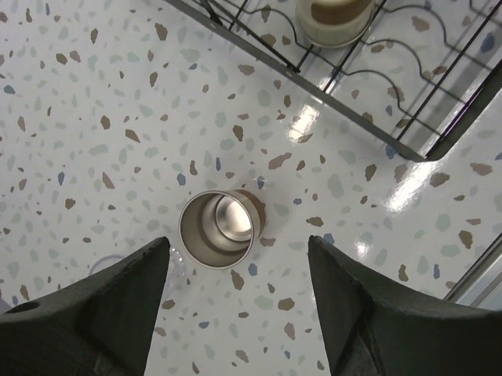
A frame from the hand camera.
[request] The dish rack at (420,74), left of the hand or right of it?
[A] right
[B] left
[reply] A
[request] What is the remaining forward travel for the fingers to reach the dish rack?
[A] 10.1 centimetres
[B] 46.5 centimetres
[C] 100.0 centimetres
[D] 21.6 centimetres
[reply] D
